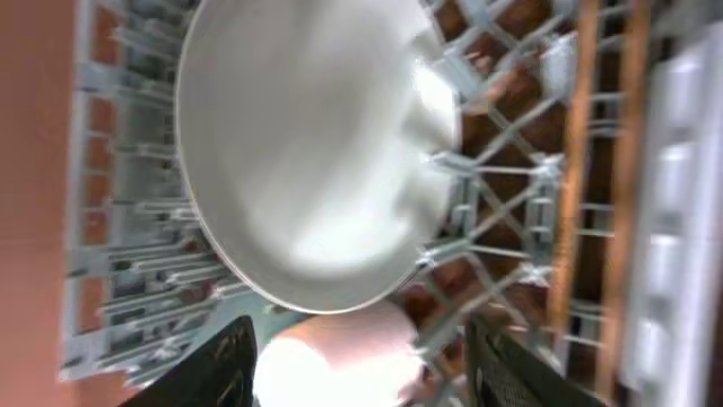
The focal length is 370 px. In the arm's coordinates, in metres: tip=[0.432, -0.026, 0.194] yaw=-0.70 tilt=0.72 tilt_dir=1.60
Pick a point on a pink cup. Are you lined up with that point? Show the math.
Pink cup: pixel (338, 362)
Going straight down, the gripper lands at: (495, 266)
Offset right in the picture ≈ -0.061 m
Offset up in the picture ≈ -0.044 m
Picture right, in the arm's axes = (cos(yaw), sin(yaw)) = (cos(-0.70), sin(-0.70)) = (0.765, -0.644)
Picture up, in the arm's axes = (-sin(yaw), cos(yaw)) = (0.644, 0.765)
Move = offset right · picture right + offset up · picture up = -0.061 · (0.765, -0.644) + (-0.044) · (0.644, 0.765) = (-0.075, 0.006) m
Goal = tip + move = (0.432, -0.026) + (-0.075, 0.006) = (0.357, -0.020) m
Length of the move = √((-0.075)² + 0.006²) = 0.075 m
Lined up (within 0.02 m)? 0.075 ≥ 0.02, so no
